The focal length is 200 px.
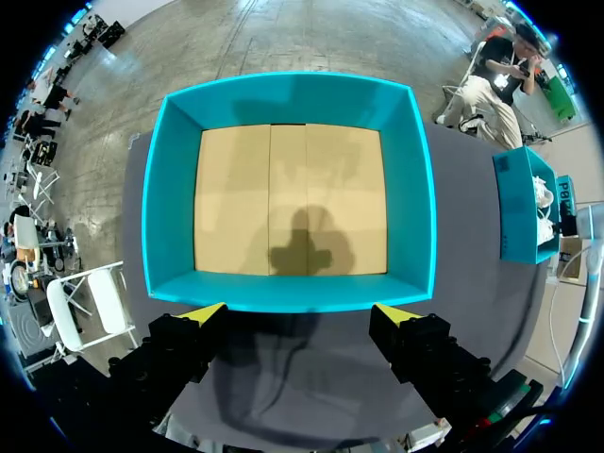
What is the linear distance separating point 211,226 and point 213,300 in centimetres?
17.0

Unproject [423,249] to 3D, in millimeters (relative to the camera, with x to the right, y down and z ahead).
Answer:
(159, 24, 223)

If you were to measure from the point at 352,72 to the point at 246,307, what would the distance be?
1536 millimetres

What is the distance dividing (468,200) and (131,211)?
2.610ft

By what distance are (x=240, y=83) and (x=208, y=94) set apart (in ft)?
0.186

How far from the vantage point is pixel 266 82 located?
215 millimetres

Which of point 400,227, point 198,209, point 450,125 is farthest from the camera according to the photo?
point 450,125

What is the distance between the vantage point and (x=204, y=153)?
0.335 meters

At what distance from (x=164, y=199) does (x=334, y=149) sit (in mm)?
297

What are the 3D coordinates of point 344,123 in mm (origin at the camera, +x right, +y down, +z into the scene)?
(83, -201, 327)

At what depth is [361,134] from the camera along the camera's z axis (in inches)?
13.27

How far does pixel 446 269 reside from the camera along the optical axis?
345 mm

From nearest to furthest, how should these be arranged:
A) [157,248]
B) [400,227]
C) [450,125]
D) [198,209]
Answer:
[157,248] < [400,227] < [198,209] < [450,125]

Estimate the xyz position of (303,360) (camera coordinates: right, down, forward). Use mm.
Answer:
(6, 260, 344)

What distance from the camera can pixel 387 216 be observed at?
0.339 m

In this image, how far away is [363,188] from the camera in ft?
1.111

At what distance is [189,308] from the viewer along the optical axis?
1.115 feet

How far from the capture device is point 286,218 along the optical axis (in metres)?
0.338

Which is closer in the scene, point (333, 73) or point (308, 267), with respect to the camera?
point (333, 73)

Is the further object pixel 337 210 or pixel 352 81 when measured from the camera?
pixel 337 210

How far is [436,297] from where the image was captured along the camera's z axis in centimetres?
34.5

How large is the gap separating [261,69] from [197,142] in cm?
120.6
